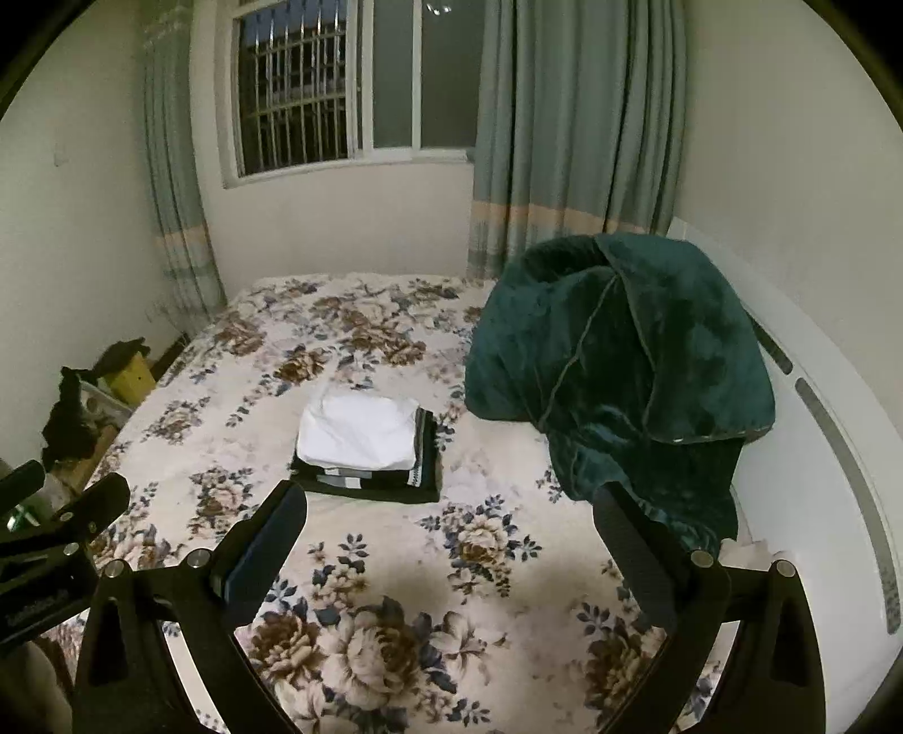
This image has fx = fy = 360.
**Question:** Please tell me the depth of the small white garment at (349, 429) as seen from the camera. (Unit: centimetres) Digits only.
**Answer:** 62.5

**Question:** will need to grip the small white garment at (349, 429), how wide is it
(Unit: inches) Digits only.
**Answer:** 8.4

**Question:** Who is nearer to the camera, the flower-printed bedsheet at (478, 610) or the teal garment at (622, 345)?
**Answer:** flower-printed bedsheet

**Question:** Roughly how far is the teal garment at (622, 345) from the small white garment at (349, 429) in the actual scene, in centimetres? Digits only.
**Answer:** 56.3

